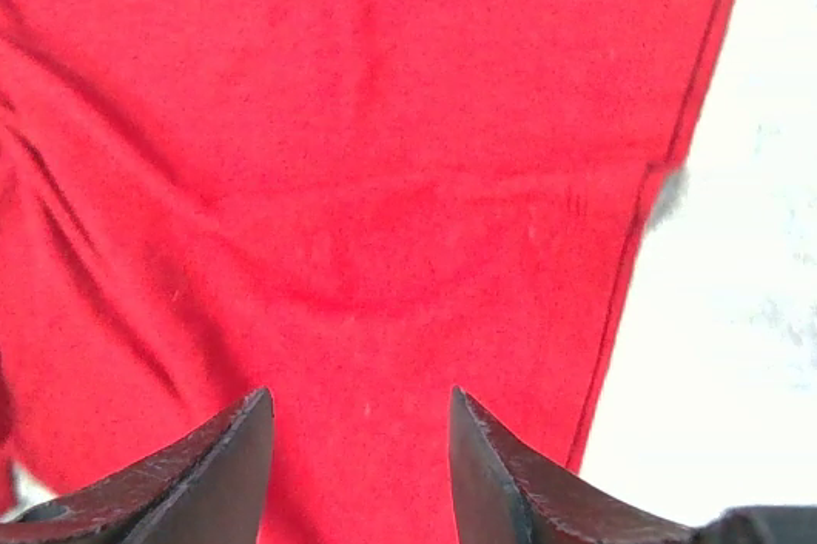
By how much, and which way, is the red cloth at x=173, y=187 off to the side of the gripper? To line the gripper up with the red cloth, it needs to move 9.9 cm left.
How far ahead, along the approach direction, is the red cloth from the gripper fingers? Moving straight along its axis, the tool tip reaches the level of the red cloth after 16.7 cm.
